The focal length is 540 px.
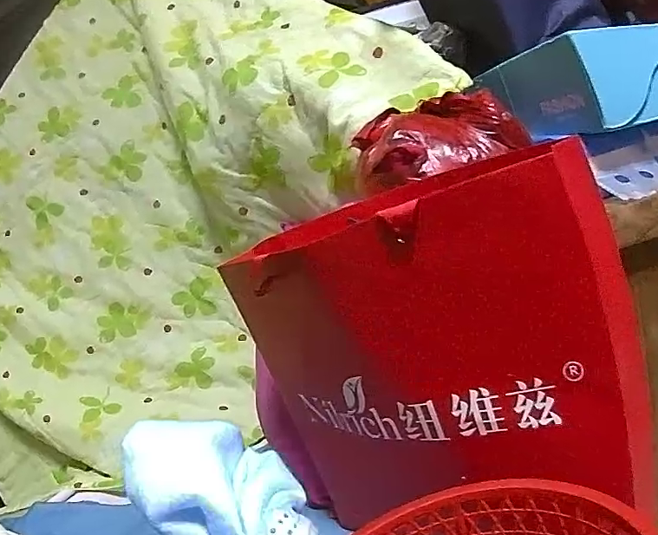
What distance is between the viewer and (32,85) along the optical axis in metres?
1.21

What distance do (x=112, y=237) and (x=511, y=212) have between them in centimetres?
109.2

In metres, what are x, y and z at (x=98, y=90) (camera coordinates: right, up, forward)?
(-0.540, 0.481, 1.216)

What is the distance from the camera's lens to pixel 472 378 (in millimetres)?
349

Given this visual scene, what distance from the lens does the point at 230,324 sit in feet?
3.89

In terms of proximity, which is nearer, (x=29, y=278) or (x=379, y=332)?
(x=379, y=332)

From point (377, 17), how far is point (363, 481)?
3.956 feet

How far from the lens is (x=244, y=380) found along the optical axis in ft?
3.64

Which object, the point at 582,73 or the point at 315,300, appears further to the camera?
the point at 582,73

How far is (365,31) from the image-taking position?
2.597 feet

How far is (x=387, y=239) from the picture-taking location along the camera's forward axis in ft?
1.11

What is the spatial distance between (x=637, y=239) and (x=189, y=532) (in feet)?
1.77

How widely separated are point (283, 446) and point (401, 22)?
1121mm

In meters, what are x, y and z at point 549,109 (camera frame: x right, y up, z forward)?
(0.266, 0.203, 0.586)

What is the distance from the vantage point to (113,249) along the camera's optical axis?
3.949 ft

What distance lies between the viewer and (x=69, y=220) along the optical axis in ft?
3.94

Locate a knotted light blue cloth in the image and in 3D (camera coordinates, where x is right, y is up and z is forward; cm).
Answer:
(207, 497), at (-2.4, -4.6, 9.8)

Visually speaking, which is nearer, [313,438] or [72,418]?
[313,438]
